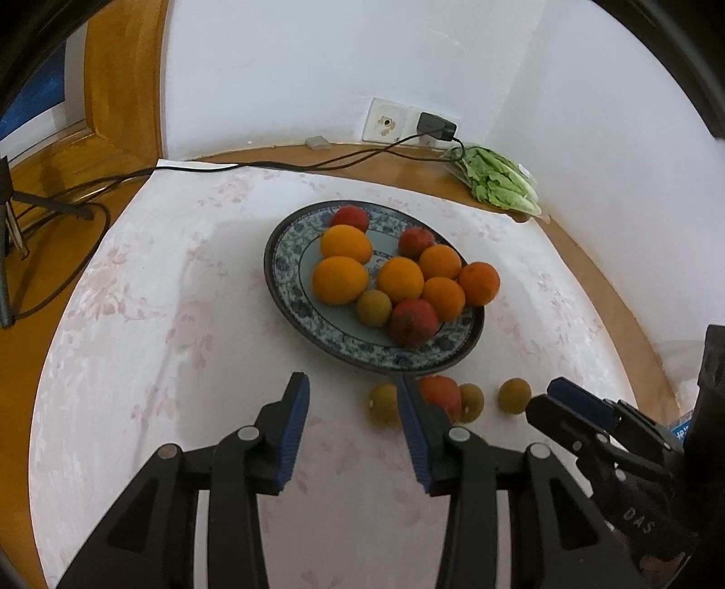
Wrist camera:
1. Which is closest to the camera between the red fruit at x=442, y=392 and the wall sockets at x=385, y=121?
red fruit
2. Compare the depth of the surface at x=529, y=112 and the blue-patterned plate at x=289, y=253; which is closer to the camera?
blue-patterned plate at x=289, y=253
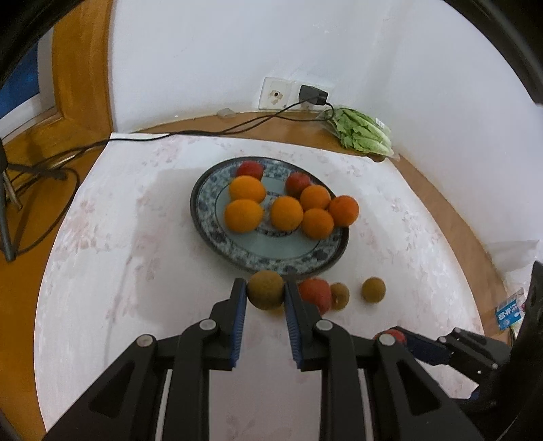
3. Which is closest to the camera between the surface at x=368, y=87 and the brown round fruit at x=265, y=289?
brown round fruit at x=265, y=289
4. Compare the depth of the surface at x=406, y=156 and the plugged charger at x=314, y=95; which is closer to the camera?
plugged charger at x=314, y=95
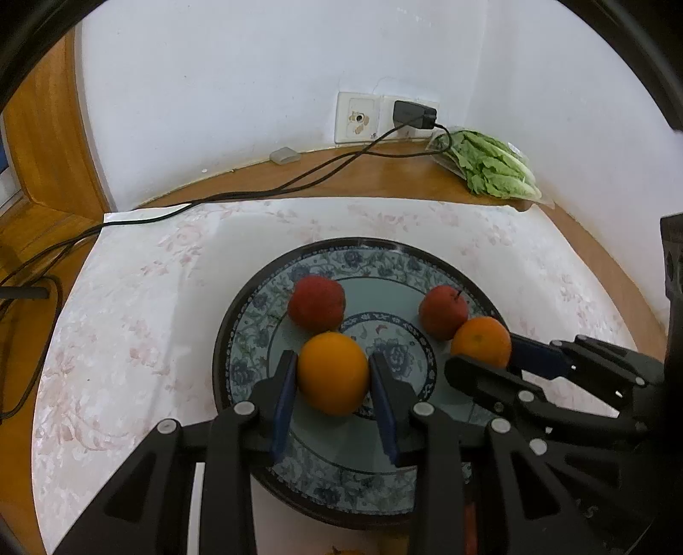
5. Which is closest to the camera between the surface at x=521, y=368 and the white floral cloth at x=128, y=299?
surface at x=521, y=368
6. Compare the depth of the blue-patterned plate at x=427, y=267 and the surface at x=235, y=186; which is closer to the camera?
blue-patterned plate at x=427, y=267
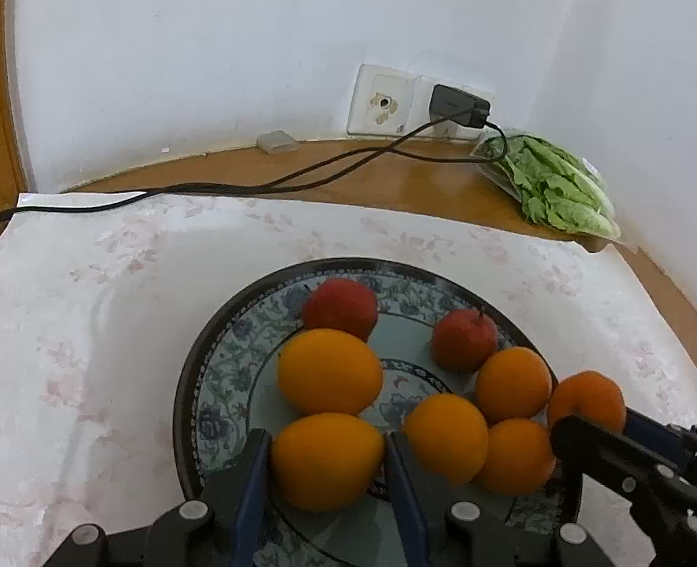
7. Which is closest to the camera between the oval orange at x=326, y=460 and the floral cloth at x=40, y=368?
oval orange
8. Compare the depth of the surface at x=178, y=249 and the patterned plate at x=214, y=381; which is closer to the camera?
patterned plate at x=214, y=381
